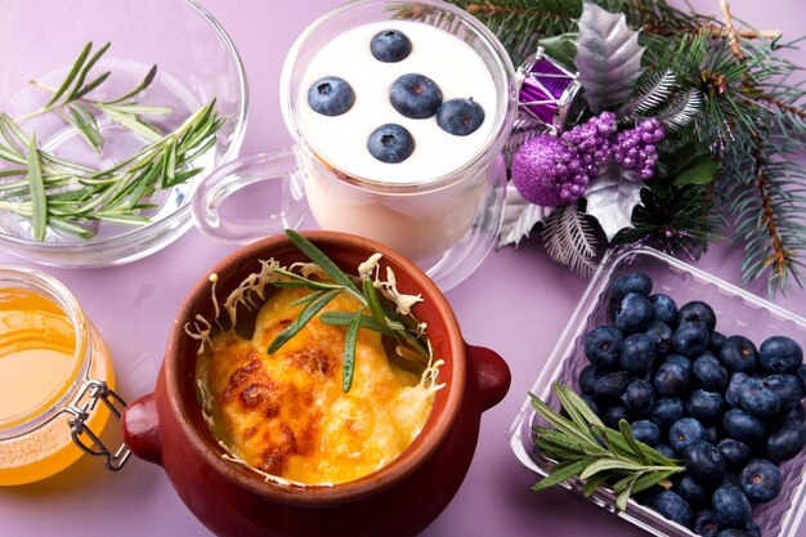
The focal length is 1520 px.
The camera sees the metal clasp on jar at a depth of 54.0 cm.
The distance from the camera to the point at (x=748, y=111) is 61.3 cm.
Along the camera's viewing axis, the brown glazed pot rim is 47.5 cm out.
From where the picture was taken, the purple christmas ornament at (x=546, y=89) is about 58.8 cm away.
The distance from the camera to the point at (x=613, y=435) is 53.9 cm.
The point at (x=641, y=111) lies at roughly 59.8 cm from the camera.
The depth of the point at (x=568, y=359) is 58.4 cm.
